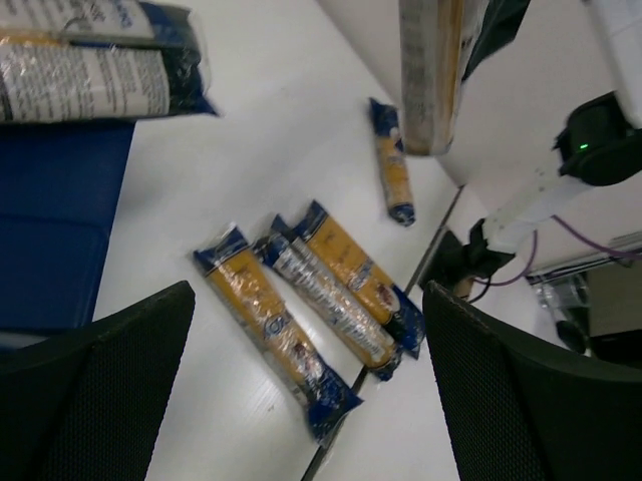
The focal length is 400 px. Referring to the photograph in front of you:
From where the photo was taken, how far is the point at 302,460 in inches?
18.85

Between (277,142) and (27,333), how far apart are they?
1.676 ft

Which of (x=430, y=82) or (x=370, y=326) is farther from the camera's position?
(x=370, y=326)

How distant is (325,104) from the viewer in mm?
761

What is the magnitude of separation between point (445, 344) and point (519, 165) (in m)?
0.907

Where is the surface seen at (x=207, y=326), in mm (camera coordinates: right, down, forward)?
(-135, 98, 468)

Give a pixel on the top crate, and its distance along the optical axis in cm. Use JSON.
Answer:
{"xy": [60, 175], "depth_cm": 22.6}

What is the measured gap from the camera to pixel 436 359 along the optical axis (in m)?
0.128

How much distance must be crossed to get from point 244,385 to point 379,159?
515mm

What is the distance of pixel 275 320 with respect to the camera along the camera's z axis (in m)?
0.489

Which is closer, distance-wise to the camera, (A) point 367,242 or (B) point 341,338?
(B) point 341,338

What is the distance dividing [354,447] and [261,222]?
0.333 metres

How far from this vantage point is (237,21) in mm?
696

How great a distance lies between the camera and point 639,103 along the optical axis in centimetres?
40.4

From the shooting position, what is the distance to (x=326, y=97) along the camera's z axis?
0.771 metres

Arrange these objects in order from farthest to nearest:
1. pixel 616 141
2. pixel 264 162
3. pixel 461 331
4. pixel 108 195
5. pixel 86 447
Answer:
pixel 264 162 → pixel 616 141 → pixel 108 195 → pixel 461 331 → pixel 86 447

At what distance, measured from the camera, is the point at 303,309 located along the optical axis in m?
0.555

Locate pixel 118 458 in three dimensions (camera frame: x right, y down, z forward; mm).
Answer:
(-50, 53, 96)
